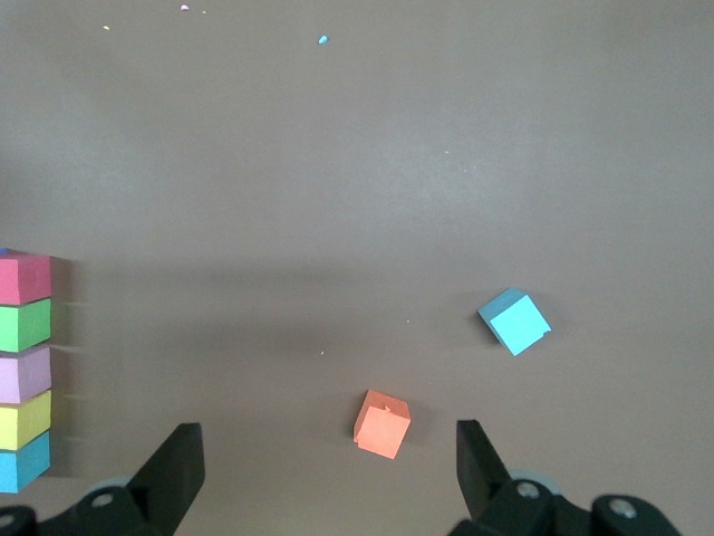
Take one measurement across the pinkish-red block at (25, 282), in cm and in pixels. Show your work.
True size ~ 6.5 cm
Edge pixels: (25, 254), (25, 303)
Size in pixels = 303 - 254 = 49 px
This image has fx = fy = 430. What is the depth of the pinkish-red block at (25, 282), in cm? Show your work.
Distance = focal length * true size / size in pixels = 430 * 6.5 / 49 = 57.0 cm
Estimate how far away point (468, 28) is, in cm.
56.3
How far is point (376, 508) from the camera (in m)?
0.66
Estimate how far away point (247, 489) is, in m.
0.66
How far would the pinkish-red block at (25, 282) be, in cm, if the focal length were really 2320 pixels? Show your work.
Distance = focal length * true size / size in pixels = 2320 * 6.5 / 49 = 307.8 cm
